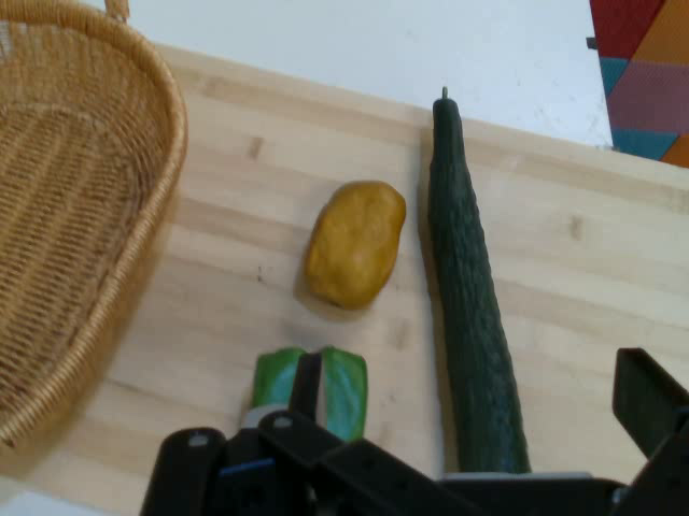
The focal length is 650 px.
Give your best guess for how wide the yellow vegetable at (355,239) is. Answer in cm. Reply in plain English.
To fit around the yellow vegetable at (355,239), the fingers should spread 5.4 centimeters.
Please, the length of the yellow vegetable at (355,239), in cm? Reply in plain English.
Lengthwise, the yellow vegetable at (355,239) comes in at around 8.5 centimeters.
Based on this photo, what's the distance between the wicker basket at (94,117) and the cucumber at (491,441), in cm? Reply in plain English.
The cucumber at (491,441) lies at a distance from the wicker basket at (94,117) of about 36.5 centimeters.
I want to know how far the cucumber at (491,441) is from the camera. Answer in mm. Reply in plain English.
From where the picture was taken, the cucumber at (491,441) is about 359 millimeters away.
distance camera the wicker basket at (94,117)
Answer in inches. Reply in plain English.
The camera sees the wicker basket at (94,117) at a depth of 19.5 inches.
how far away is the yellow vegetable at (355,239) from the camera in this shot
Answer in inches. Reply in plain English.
Looking through the camera, the yellow vegetable at (355,239) is about 16.0 inches away.
